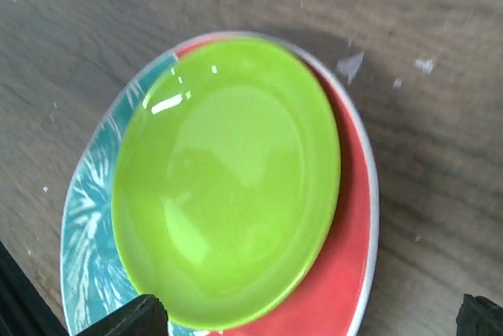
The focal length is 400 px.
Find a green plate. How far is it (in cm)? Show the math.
Position in the image: (227, 176)
Opposite edges: (208, 329), (244, 39)
Apparent size = √((244 - 208)² + (329 - 39)²) = 292 px
Real size ≈ 14.7 cm
Distance from the camera = focal length × real size / apparent size = 400 × 14.7 / 292 = 20.1 cm
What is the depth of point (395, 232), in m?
0.20
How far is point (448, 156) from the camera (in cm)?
19.3
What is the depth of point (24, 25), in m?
0.43
